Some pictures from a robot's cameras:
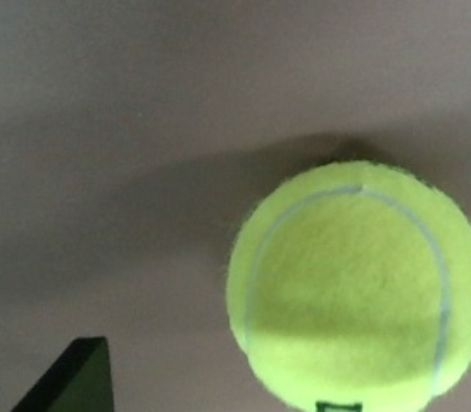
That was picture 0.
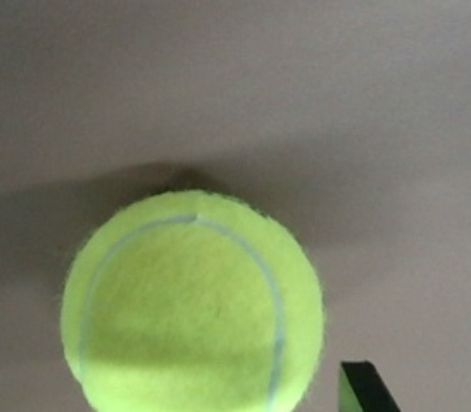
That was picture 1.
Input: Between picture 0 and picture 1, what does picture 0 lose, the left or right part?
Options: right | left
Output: right
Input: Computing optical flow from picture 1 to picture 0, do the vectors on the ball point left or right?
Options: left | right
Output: right
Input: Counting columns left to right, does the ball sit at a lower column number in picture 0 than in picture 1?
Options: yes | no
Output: no
